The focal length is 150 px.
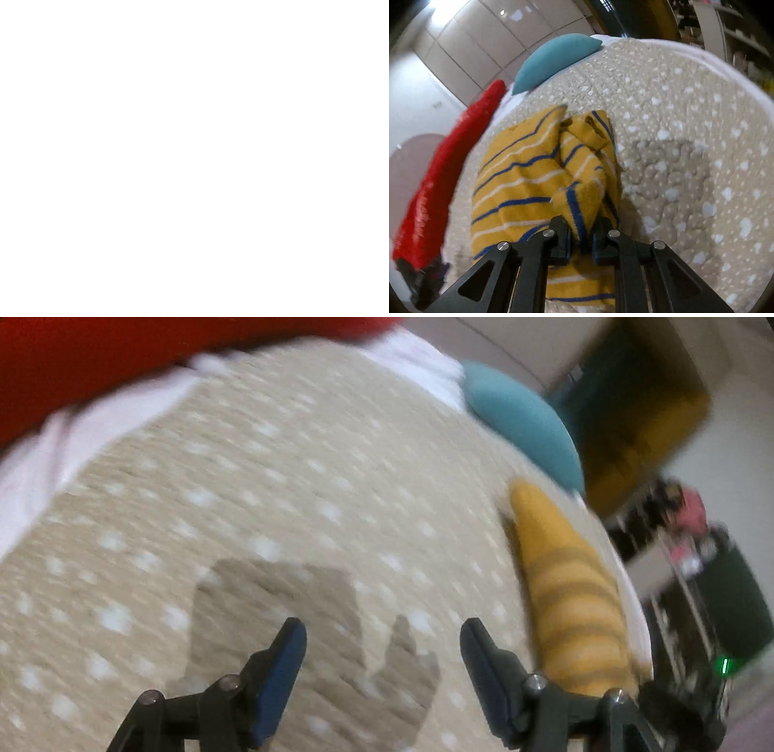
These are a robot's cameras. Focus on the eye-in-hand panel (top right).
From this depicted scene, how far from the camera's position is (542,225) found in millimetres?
103

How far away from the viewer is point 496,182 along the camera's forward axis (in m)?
0.148

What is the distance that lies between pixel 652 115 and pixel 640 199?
4.34 inches

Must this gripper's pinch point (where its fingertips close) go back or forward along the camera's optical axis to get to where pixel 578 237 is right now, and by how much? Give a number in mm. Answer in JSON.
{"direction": "back", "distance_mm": 50}

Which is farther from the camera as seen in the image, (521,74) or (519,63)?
(519,63)

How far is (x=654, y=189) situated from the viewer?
12.4cm

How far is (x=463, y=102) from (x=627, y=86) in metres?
2.537

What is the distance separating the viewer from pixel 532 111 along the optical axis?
1.261 ft

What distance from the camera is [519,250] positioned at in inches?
2.46

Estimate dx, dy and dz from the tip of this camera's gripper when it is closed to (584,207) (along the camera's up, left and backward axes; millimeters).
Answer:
(11, -2, 42)

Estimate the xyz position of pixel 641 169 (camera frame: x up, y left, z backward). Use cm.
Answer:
(-0.5, -6.4, -14.3)

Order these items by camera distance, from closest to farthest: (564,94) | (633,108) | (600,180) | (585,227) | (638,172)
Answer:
(585,227)
(600,180)
(638,172)
(633,108)
(564,94)

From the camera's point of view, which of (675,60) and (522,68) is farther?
(522,68)

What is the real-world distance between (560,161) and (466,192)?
0.437m

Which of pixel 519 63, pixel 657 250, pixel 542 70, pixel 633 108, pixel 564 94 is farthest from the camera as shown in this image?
pixel 519 63

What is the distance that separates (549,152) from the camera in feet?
0.475

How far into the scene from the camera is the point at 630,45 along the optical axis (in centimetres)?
32.0

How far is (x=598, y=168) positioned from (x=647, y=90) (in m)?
0.169

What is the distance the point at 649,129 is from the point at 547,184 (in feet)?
0.437

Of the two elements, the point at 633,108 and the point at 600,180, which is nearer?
the point at 600,180

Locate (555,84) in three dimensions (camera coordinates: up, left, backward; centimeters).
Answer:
(25.9, 7.7, -42.1)

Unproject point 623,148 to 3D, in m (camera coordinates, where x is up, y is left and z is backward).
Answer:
(0.018, -0.053, -0.167)

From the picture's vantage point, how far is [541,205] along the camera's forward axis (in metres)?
0.112

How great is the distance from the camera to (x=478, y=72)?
1.407 metres

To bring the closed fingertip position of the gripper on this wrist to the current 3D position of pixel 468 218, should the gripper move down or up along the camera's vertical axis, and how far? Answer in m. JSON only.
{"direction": "down", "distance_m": 0.113}

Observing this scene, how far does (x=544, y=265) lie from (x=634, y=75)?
309mm

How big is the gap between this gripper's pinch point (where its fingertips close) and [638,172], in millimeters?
67
